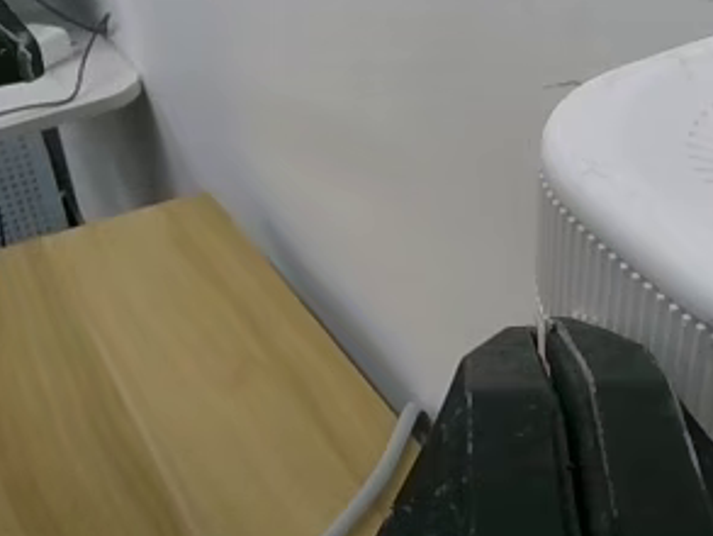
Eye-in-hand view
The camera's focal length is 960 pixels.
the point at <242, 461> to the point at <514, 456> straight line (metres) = 0.390
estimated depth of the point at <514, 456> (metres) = 0.070
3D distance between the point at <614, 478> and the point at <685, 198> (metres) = 0.039
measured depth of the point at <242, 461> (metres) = 0.448
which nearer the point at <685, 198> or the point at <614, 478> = point at <614, 478>
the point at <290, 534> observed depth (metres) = 0.408
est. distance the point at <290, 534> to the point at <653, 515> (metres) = 0.361
